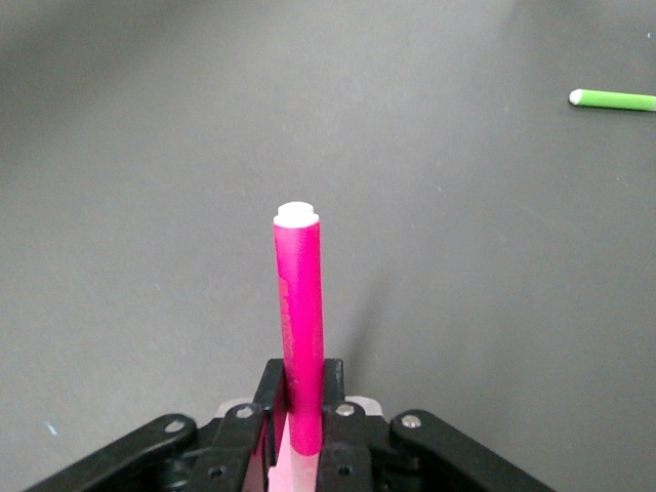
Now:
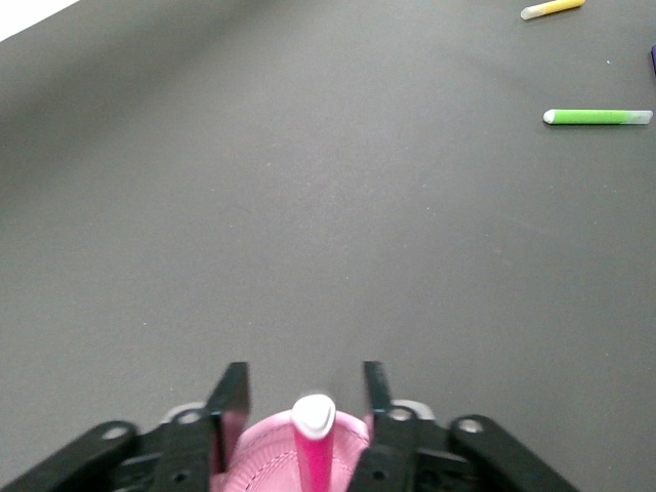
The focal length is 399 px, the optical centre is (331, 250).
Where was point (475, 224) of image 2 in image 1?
[483, 210]
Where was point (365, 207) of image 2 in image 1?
[377, 182]
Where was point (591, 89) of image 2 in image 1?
[625, 67]
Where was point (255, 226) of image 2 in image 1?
[267, 193]
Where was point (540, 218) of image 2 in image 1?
[548, 208]
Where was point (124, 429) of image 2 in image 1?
on the gripper
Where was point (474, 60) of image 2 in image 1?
[506, 22]
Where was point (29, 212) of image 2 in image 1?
[38, 161]
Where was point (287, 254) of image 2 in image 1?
hidden
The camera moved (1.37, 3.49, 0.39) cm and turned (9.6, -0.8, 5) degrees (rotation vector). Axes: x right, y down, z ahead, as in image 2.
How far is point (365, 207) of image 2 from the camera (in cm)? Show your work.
In image 1: (377, 182)
Lens distortion: small
With the camera's turn undone = (377, 182) rotated by (-9.6, 0.8, -5) degrees = (379, 245)
Parallax in y = 245 − 207 = 38 px
Pixels from centre = 245 − 250 = -5 px
Depth = (focal length × move down − pixels from centre × move ahead) ÷ parallax = (399 × 3.49 − (-5) × 0.39) ÷ 38 = (1392.51 − (-1.95)) ÷ 38 = 1394.46 ÷ 38 = 36.7 cm
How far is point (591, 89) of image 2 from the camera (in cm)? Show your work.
In image 1: (625, 67)
Lens distortion: small
With the camera's turn undone = (625, 67) rotated by (-9.6, 0.8, -5) degrees = (601, 118)
Parallax in y = 118 − 89 = 29 px
Pixels from centre = 118 − 250 = -132 px
Depth = (focal length × move down − pixels from centre × move ahead) ÷ parallax = (399 × 3.49 − (-132) × 0.39) ÷ 29 = (1392.51 − (-51.48)) ÷ 29 = 1443.99 ÷ 29 = 49.8 cm
